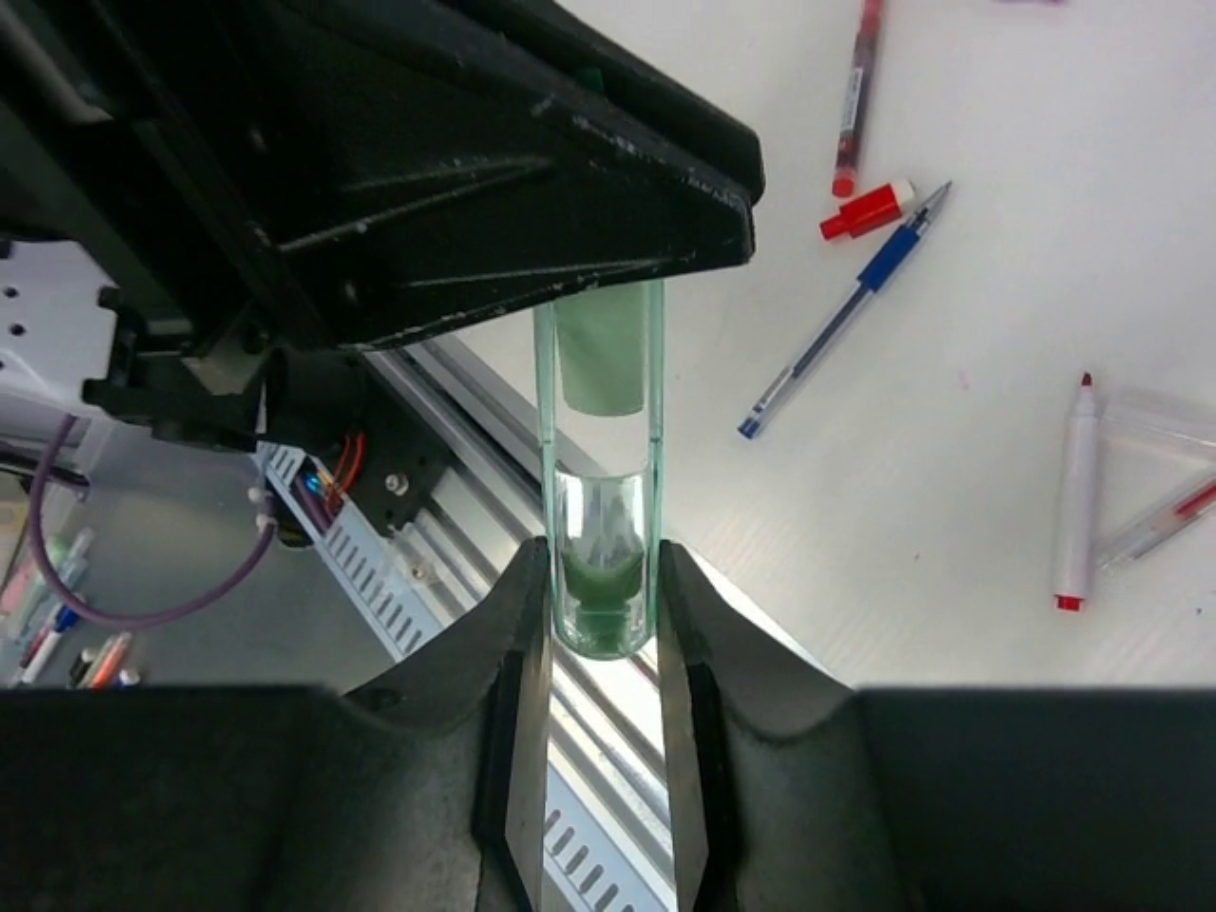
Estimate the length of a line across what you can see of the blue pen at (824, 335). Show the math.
True span ≈ 13.8 cm
Edges: (742, 434), (951, 183)
Span in the image = √((951 − 742)² + (434 − 183)²) = 327 px
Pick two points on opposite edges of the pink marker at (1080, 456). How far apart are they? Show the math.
True span ≈ 8.8 cm
Edges: (1069, 610), (1087, 373)
Span in the image = √((1087 − 1069)² + (610 − 373)²) = 238 px
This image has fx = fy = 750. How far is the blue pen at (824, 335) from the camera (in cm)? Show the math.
Depth = focal length × true span ÷ span in the image = 750 × 13.8 ÷ 327 = 31.7 cm
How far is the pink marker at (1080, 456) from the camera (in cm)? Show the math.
Depth = focal length × true span ÷ span in the image = 750 × 8.8 ÷ 238 = 27.7 cm
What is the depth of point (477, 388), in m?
0.44
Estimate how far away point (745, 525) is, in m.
0.34
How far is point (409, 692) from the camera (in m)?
0.08
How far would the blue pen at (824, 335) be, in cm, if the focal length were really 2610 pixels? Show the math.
Depth = focal length × true span ÷ span in the image = 2610 × 13.8 ÷ 327 = 110.1 cm
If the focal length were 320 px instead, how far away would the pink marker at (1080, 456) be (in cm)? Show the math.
Depth = focal length × true span ÷ span in the image = 320 × 8.8 ÷ 238 = 11.8 cm
